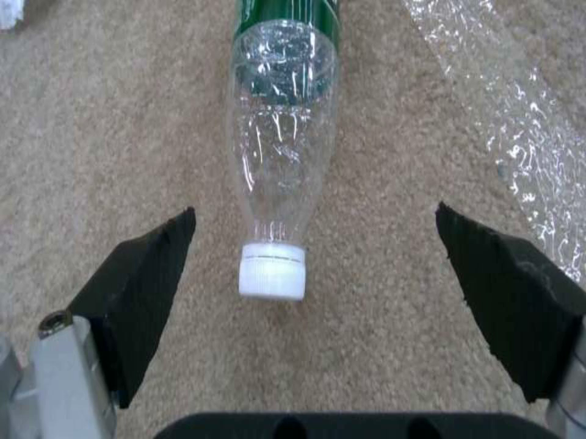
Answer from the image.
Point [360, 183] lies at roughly 181mm from the camera.
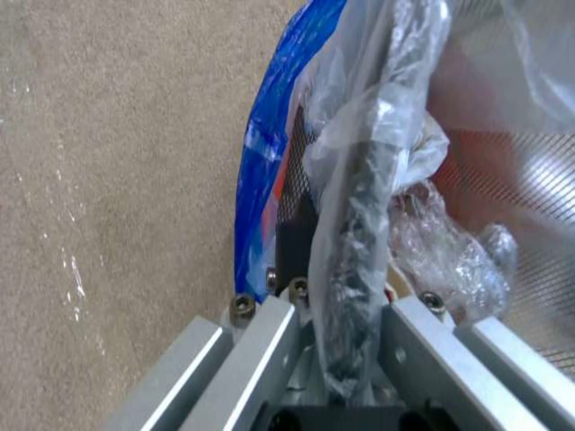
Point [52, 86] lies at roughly 298mm from the camera.
